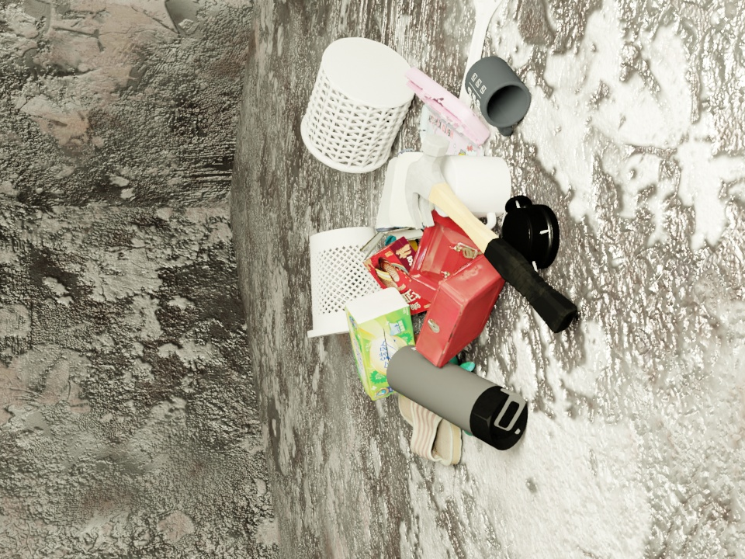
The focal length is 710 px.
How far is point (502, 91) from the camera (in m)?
0.985
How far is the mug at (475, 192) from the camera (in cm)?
106.6
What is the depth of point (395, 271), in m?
1.296
